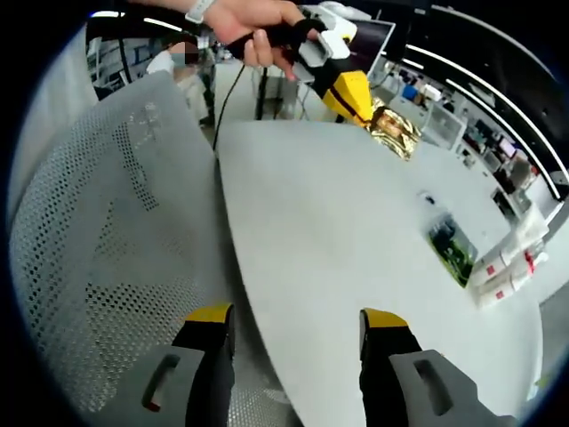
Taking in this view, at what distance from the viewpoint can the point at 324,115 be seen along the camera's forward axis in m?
1.713

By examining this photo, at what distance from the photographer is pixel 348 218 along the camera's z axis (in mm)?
236

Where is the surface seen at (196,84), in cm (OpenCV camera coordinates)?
(-86.9, -120.5, 113.2)

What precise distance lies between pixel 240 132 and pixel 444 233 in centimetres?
42.3

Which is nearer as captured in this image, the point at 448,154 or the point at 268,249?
the point at 268,249

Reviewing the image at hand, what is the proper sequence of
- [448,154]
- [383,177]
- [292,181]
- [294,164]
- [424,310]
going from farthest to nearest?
[448,154], [383,177], [294,164], [292,181], [424,310]

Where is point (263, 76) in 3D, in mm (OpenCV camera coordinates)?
(-247, -1108, 1103)

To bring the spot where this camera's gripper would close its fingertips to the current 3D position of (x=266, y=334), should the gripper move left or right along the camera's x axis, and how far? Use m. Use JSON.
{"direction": "left", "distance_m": 0.036}

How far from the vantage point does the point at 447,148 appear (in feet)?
4.152

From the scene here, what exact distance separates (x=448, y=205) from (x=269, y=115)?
1998 millimetres

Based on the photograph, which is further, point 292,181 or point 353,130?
point 353,130

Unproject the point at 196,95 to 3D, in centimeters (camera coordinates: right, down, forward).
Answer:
(-84.2, -107.0, 115.3)

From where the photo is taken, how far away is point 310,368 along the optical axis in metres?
0.124

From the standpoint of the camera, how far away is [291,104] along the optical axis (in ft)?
5.265

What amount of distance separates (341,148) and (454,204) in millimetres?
329

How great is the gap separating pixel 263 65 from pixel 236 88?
1444 mm

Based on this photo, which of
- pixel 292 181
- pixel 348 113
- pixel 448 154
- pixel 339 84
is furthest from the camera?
pixel 448 154

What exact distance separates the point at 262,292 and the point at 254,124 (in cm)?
33.5

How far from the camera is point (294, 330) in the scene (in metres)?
0.144

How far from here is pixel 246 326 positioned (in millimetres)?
141

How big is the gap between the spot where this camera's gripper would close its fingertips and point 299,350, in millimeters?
54

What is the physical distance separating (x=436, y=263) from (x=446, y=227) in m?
0.108

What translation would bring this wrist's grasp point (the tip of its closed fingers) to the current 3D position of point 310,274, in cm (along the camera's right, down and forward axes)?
(0.3, -0.5, 5.2)

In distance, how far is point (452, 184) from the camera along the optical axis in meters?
0.432

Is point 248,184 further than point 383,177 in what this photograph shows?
No

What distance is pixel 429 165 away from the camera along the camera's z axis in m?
0.454

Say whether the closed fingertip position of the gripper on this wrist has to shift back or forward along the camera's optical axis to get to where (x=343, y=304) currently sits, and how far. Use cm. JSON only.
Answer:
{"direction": "forward", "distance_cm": 3.8}
